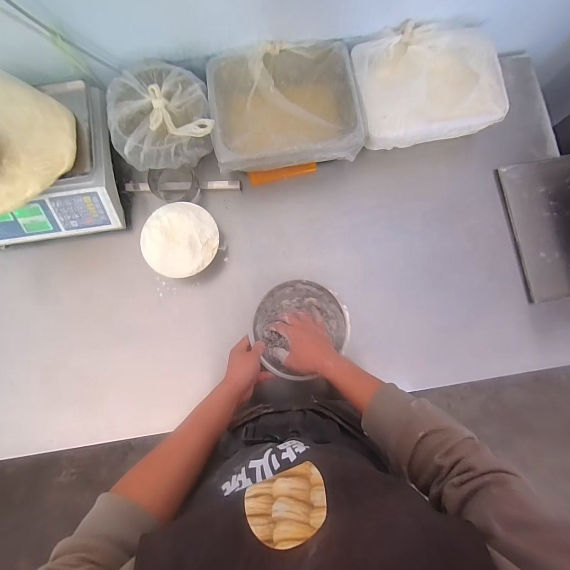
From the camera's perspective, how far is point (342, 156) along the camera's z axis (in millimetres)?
704

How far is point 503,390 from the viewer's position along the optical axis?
1.48m

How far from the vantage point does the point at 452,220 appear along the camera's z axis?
29.10 inches

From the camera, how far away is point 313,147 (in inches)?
25.21

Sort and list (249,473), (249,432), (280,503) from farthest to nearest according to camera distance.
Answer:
(249,432)
(249,473)
(280,503)

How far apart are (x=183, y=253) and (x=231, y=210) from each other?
0.17m

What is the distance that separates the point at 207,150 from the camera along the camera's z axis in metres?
0.69

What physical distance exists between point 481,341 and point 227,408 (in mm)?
612

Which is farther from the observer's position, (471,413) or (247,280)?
(471,413)

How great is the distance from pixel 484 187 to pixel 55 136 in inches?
38.53

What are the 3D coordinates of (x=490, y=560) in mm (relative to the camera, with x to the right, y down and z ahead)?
(150, 201, 217)

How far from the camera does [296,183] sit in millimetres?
745

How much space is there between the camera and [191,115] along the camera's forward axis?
63.8 cm

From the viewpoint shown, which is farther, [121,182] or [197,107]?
[121,182]

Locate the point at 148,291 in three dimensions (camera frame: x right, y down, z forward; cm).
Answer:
(-32.5, 1.5, 71.2)

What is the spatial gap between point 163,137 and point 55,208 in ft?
0.96

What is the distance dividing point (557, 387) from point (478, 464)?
165.2cm

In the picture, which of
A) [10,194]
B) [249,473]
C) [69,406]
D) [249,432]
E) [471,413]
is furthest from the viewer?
[471,413]

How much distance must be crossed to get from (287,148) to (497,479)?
2.067 ft

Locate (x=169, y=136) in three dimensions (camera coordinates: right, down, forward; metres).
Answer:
(-0.241, -0.310, 0.622)

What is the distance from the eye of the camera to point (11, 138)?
587 millimetres

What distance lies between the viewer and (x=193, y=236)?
65.1 centimetres

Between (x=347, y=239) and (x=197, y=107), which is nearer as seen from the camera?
(x=197, y=107)
